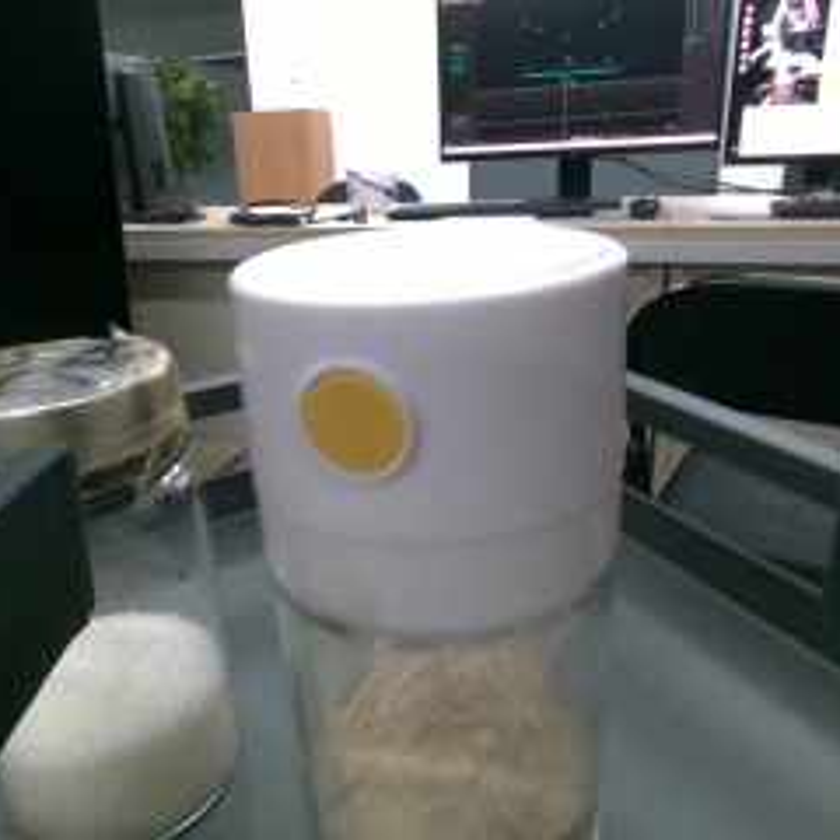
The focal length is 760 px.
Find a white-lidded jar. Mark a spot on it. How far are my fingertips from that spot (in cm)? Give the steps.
Where the fingertips would meet: pixel (446, 478), depth: about 11.2 cm
White-lidded jar: pixel (432, 337), depth: about 9.6 cm
Forward = object depth - fingertip depth = 9.6 - 11.2 = -1.6 cm
Right of the fingertips: about -0.3 cm
Down from the fingertips: about -1.9 cm
Straight-line distance = sqrt(forward^2 + right^2 + down^2) = sqrt((-1.6)^2 + (-0.3)^2 + (-1.9)^2) = 2.5 cm
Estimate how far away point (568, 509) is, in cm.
10.9
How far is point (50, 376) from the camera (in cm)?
16.1
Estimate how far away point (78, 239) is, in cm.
136.9
